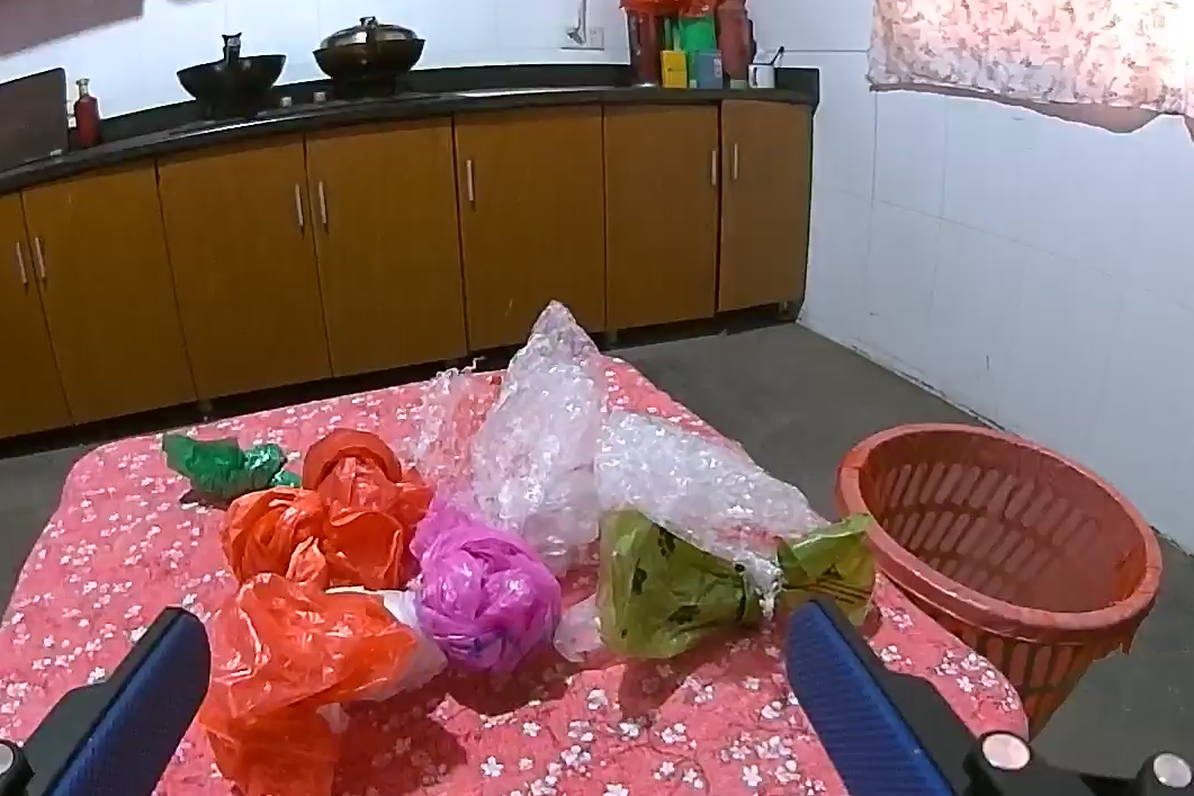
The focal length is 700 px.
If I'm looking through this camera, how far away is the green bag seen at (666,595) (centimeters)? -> It's 31.5 cm away.
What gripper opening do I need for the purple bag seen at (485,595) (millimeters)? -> I'd put it at 69 mm.
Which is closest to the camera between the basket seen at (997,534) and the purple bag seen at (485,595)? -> the purple bag
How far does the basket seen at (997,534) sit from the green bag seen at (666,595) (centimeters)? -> Just about 43.0 cm.
